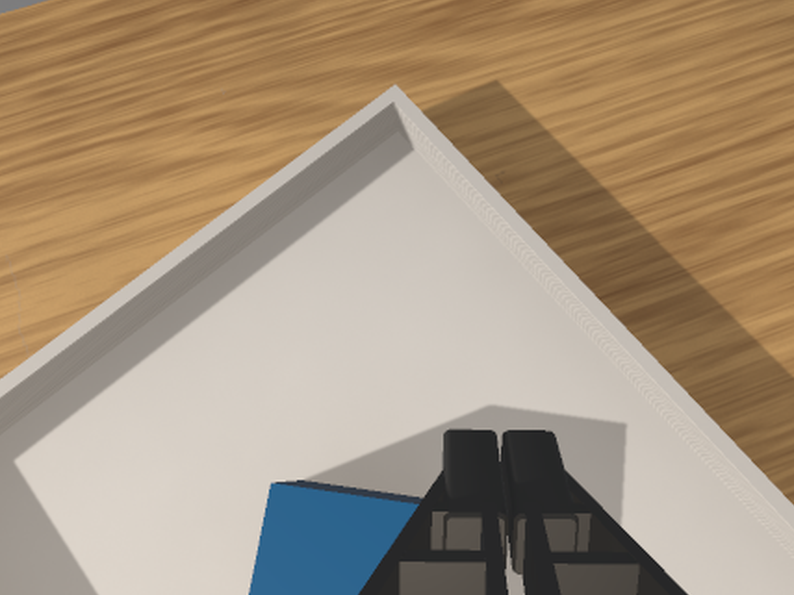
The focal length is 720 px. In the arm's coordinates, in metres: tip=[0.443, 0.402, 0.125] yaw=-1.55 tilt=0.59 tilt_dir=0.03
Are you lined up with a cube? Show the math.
Cube: pixel (312, 568)
Going straight down, the gripper lands at: (477, 460)
Gap right in the picture ≈ -0.037 m
Gap up in the picture ≈ -0.023 m
Picture right, in the arm's axes = (cos(yaw), sin(yaw)) = (cos(-1.55), sin(-1.55)) = (0.021, -1.000)
Picture up, in the arm's axes = (-sin(yaw), cos(yaw)) = (1.000, 0.021)
Move = gap right · picture right + gap up · picture up = -0.037 · (0.021, -1.000) + (-0.023) · (1.000, 0.021) = (-0.024, 0.037) m
Goal = tip + move = (0.443, 0.402) + (-0.024, 0.037) = (0.419, 0.439) m
Length of the move = √((-0.024)² + 0.037²) = 0.044 m
Lined up (within 0.02 m)? 0.044 ≥ 0.02, so no
